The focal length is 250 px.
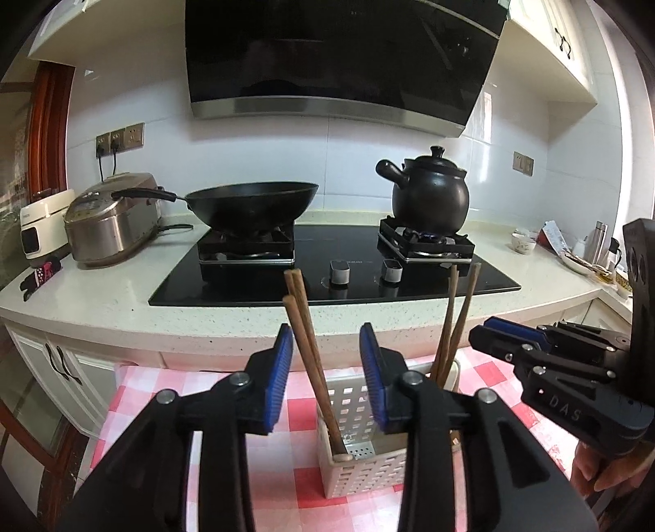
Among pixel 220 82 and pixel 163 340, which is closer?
pixel 163 340

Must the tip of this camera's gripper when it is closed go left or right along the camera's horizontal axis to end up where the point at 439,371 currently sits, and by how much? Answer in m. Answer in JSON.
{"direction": "right", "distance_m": 0.108}

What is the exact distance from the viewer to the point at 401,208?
0.598 metres

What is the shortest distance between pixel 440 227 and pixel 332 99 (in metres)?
0.477

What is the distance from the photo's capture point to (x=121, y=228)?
1.569 ft

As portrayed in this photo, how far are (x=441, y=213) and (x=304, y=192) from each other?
0.324m

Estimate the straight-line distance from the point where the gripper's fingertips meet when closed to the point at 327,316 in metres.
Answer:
0.253

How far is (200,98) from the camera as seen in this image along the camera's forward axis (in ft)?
1.783

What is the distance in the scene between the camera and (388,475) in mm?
175

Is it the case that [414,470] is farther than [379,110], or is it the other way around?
[379,110]

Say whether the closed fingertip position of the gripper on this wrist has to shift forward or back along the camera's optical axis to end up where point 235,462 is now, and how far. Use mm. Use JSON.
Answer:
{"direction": "back", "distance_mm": 83}

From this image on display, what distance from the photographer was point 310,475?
8.99 inches

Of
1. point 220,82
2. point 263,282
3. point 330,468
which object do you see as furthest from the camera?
point 220,82

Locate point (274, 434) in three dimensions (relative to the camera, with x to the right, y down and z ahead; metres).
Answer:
(-0.069, 0.220, 0.279)

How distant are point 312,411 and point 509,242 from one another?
3.282ft

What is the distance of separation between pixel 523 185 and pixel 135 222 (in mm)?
1594

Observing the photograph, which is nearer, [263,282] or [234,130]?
[263,282]

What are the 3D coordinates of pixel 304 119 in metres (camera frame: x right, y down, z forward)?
(-0.073, -0.497, 0.732)

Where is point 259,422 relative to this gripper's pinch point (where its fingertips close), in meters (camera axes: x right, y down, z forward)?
(-0.021, 0.013, -0.064)

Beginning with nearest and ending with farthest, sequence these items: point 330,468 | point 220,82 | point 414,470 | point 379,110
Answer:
point 414,470, point 330,468, point 220,82, point 379,110

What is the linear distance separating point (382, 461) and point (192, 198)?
51.0 cm

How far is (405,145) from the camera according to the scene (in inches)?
32.04

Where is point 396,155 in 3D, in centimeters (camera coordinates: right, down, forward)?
(25.3, -41.3, 82.6)

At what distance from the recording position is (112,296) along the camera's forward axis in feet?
1.201

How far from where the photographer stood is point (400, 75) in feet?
1.814

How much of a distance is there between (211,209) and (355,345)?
0.362m

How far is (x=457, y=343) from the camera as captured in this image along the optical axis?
205 mm
